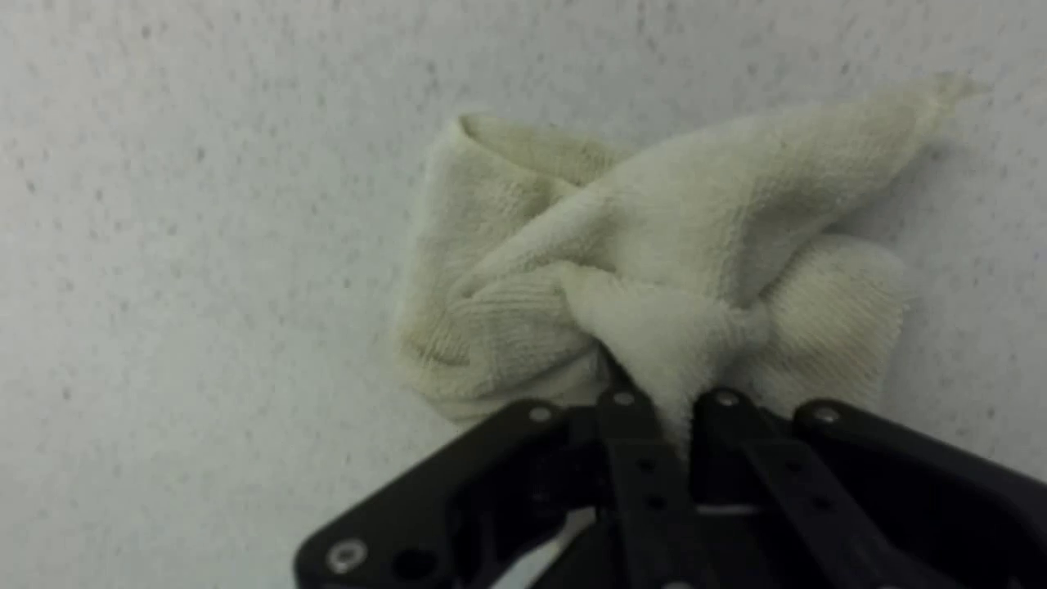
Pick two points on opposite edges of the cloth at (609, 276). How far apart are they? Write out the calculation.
True size ~ 12.7 cm
Edges: (400, 294), (890, 252)
Size in pixels = sqrt((890 - 400)**2 + (294 - 252)**2) = 492 px
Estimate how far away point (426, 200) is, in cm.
15.7
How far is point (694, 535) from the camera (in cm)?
8.0
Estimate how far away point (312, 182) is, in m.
0.174
